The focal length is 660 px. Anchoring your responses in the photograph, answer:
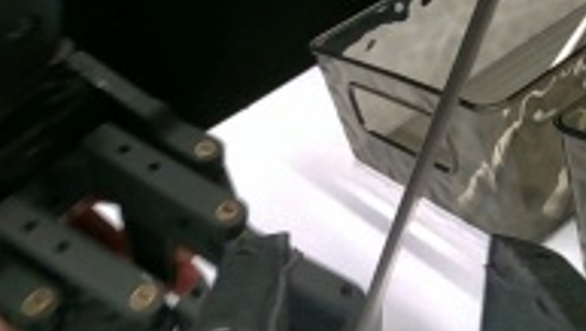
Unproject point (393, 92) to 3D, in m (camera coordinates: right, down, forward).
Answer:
(0.047, -0.033, 0.312)

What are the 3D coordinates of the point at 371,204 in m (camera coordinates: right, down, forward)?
(0.044, 0.022, 0.362)

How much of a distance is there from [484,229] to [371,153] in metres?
0.09

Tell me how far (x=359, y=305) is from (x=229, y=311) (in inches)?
3.13

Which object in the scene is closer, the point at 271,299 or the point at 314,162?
the point at 271,299

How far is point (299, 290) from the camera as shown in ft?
0.50

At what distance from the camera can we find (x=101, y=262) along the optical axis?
15.2 cm

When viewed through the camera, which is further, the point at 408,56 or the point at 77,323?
the point at 408,56

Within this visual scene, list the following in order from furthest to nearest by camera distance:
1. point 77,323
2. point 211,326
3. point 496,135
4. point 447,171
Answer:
point 447,171, point 496,135, point 77,323, point 211,326

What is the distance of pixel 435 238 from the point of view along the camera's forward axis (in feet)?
1.04

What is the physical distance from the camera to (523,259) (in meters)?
0.09

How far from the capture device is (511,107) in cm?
24.9

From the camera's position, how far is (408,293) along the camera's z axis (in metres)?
0.29

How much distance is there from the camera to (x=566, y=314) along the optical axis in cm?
7.3

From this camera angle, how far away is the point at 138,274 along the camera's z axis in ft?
0.50

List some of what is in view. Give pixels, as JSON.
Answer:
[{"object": "knife", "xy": [438, 132]}]

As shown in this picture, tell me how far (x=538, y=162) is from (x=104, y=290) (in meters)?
0.19

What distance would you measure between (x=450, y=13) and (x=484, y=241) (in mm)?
170
